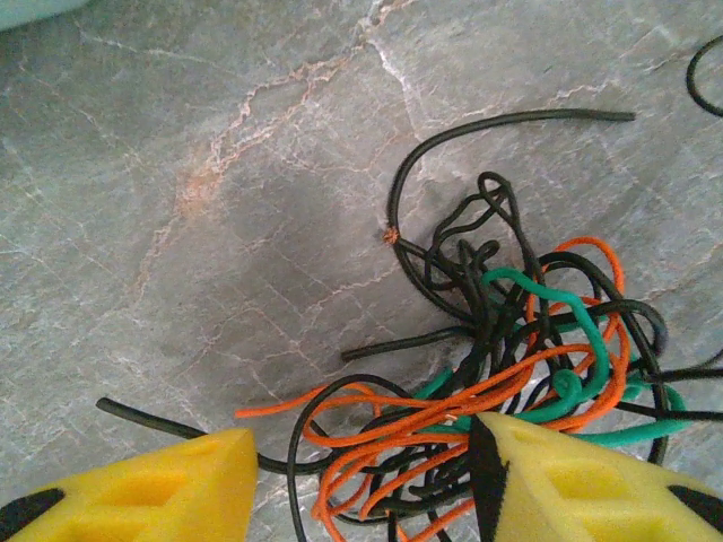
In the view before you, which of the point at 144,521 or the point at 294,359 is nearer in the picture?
the point at 144,521

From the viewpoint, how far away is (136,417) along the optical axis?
0.122 meters

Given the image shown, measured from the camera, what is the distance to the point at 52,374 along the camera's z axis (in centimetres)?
11.9

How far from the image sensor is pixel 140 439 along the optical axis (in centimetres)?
12.5

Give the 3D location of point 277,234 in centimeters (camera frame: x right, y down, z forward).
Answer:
(-2.2, -1.0, 12.2)

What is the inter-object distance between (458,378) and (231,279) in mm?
70

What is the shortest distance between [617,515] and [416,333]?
80 millimetres

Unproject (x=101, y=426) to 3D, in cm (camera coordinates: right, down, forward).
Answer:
(-7.1, 4.3, 12.3)

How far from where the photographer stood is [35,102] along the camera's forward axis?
10.8cm

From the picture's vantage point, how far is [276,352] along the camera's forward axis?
0.419 ft

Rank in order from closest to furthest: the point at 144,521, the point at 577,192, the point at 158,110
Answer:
the point at 144,521 → the point at 158,110 → the point at 577,192

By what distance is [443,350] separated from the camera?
0.136m

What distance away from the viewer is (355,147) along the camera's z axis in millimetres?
122

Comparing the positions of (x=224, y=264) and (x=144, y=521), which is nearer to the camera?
(x=144, y=521)

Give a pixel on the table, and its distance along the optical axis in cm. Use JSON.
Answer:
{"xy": [271, 271], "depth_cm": 12.4}

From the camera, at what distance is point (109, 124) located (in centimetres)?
11.2

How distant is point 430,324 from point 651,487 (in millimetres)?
76

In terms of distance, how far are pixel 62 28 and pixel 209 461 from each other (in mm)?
107
